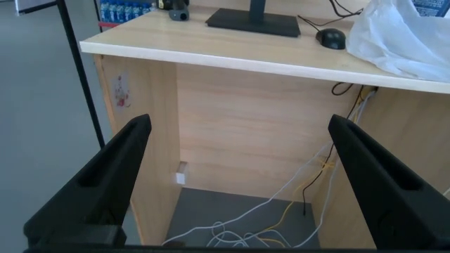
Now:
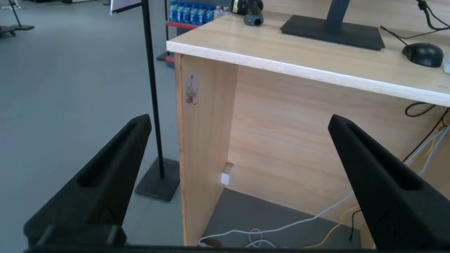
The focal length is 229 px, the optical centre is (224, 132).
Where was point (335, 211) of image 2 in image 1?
[287, 190]
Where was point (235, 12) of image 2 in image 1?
[161, 8]
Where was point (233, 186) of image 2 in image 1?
[190, 184]
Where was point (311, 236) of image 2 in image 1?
[270, 218]
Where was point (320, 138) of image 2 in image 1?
[265, 125]
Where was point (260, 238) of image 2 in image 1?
[223, 230]
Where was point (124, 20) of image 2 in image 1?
[48, 23]
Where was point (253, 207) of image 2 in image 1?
[213, 201]
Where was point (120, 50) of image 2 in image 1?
[48, 57]
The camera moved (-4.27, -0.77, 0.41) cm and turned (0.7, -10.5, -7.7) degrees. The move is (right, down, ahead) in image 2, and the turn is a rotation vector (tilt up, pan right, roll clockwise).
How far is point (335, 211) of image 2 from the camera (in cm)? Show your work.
Same point in image 1: (287, 190)
Lens distortion: small
With the camera's turn undone = (287, 190) rotated by (-0.7, 10.5, 7.7) degrees = (326, 209)
Shift in x = 326 - 335 = -9 px, too small to triangulate
Depth by eye ≈ 115.8 cm
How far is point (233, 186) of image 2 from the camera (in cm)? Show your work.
Same point in image 1: (190, 184)
Lens distortion: small
With the camera's turn undone = (190, 184) rotated by (-0.7, 10.5, 7.7) degrees = (225, 184)
Shift in x = 225 - 233 = -8 px, too small to triangulate
Depth by eye ≈ 131.1 cm
